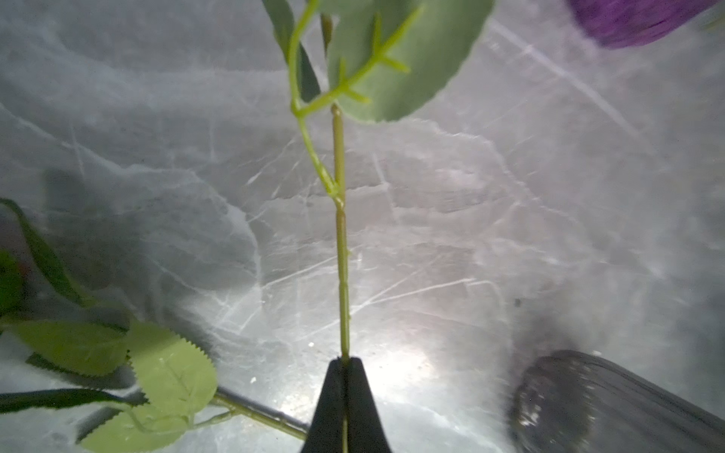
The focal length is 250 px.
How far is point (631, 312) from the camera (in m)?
0.23
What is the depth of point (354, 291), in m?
0.17
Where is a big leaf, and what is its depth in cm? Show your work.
Position in the image: (175, 370)
Opposite edges: (129, 348), (212, 398)
Span in pixels = √((212 − 129)² + (398 − 348)²) = 97 px
Real span ≈ 4.9 cm
Distance from the camera = focal length × real span / span in pixels = 250 × 4.9 / 97 = 12.6 cm
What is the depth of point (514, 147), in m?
0.21
